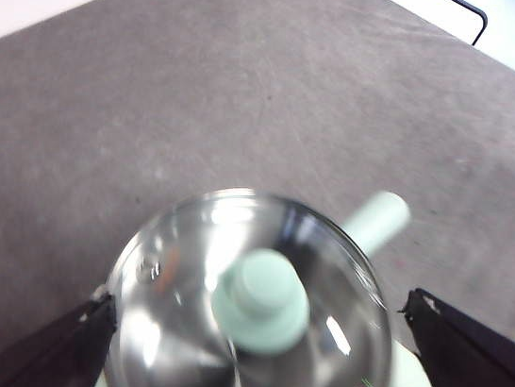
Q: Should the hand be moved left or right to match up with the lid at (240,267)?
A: left
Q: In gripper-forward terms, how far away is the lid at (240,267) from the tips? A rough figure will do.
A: about 3 in
